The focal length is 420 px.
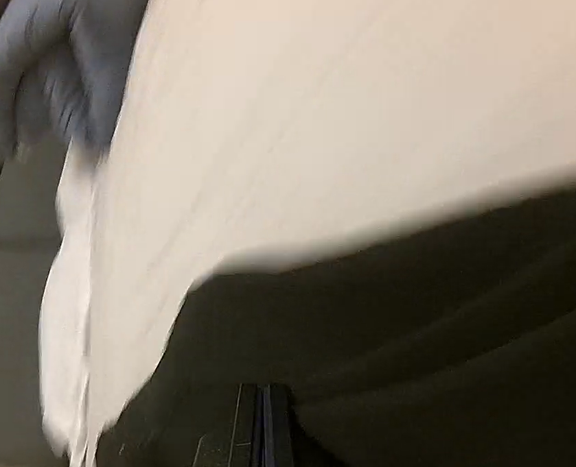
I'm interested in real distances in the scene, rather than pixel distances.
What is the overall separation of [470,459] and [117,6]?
0.976m

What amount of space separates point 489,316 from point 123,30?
3.137 feet

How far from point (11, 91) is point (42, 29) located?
0.258m

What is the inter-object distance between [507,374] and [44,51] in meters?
1.103

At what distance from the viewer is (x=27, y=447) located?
4.059ft

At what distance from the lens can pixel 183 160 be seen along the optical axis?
32.7 centimetres

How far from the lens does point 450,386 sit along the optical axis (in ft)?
0.300

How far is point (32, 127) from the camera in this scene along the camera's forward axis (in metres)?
1.041

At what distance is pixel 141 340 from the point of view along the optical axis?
1.364 feet

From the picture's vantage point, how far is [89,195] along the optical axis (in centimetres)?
127.1

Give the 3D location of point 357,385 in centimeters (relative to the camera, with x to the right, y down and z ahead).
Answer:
(1.9, 4.2, 11.1)

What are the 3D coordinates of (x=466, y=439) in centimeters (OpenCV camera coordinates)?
(4.3, 4.7, 8.5)

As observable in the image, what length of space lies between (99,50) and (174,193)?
0.693 meters

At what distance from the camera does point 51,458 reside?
4.145 feet

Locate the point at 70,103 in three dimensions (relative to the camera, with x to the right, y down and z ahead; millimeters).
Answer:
(-548, -354, 956)

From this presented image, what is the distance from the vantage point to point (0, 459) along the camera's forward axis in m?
1.172

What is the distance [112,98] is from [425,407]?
3.315 feet

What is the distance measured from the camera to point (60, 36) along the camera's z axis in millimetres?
808
